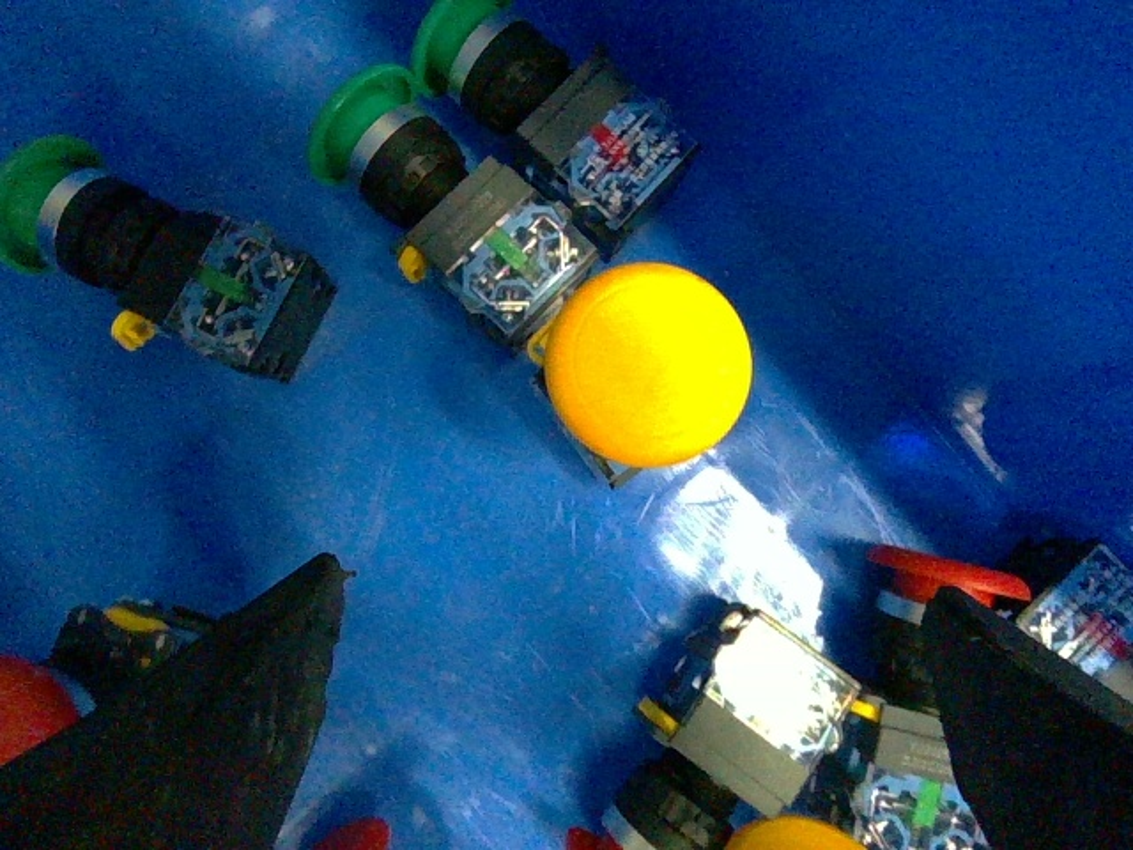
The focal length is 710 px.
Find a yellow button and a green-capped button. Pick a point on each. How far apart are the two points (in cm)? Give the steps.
Yellow button: pixel (647, 365), depth ≈ 12.4 cm
Green-capped button: pixel (381, 131), depth ≈ 17.9 cm
Gap across the image ≈ 9.0 cm
Depth gap = 17.9 - 12.4 = 5.5 cm
Distance = sqrt(gap across the image^2 + depth gap^2) = sqrt(9.0^2 + 5.5^2) = 10.5 cm
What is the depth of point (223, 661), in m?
0.079
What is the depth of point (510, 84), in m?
0.185
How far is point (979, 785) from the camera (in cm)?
9.1
